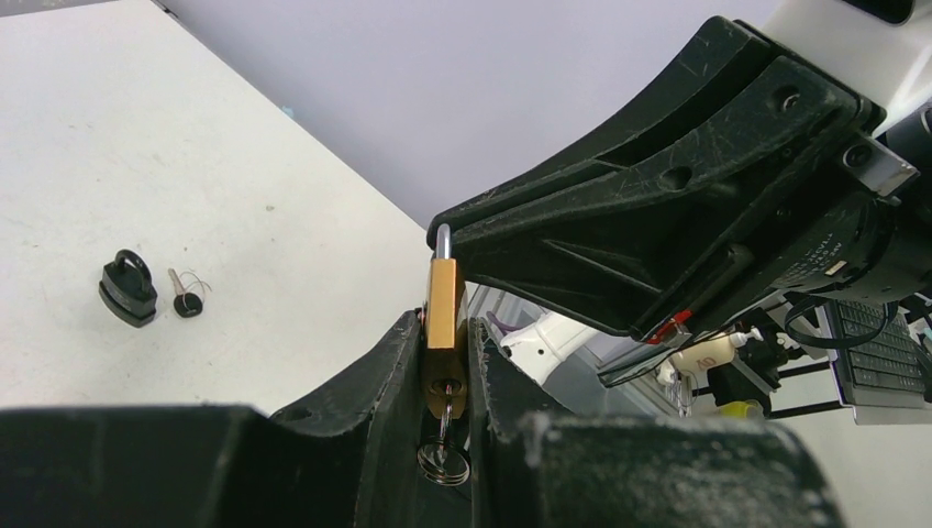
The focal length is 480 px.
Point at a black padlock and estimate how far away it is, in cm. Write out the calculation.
Pixel: (128, 292)
Edges: (106, 264), (155, 314)
Span in the image = √((155 - 106)² + (314 - 264)²) = 70 px
Real span ≈ 6.4 cm
Depth = focal length × real span / span in the image = 480 × 6.4 / 70 = 43.9 cm
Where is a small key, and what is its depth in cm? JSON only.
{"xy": [189, 305], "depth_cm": 51.2}
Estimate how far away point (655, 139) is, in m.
0.14
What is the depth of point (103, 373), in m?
0.44
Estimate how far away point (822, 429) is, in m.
2.35
